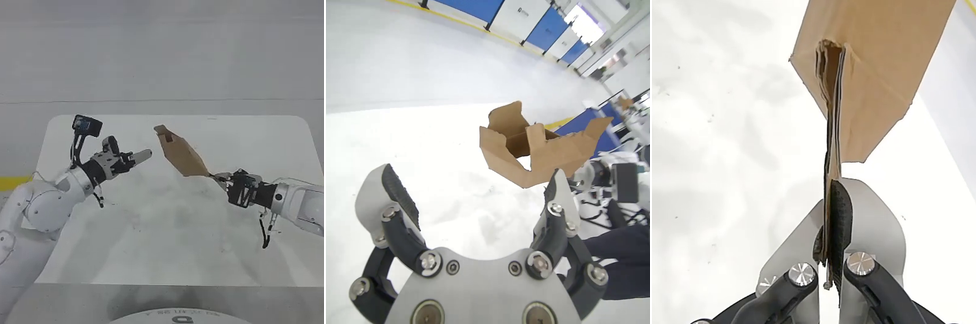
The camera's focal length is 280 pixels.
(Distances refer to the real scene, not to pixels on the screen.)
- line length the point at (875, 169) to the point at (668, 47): 298 mm
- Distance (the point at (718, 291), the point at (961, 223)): 322 mm
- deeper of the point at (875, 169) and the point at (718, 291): the point at (875, 169)
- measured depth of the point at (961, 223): 374 mm
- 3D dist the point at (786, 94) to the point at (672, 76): 133 mm
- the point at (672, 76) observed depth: 348 mm
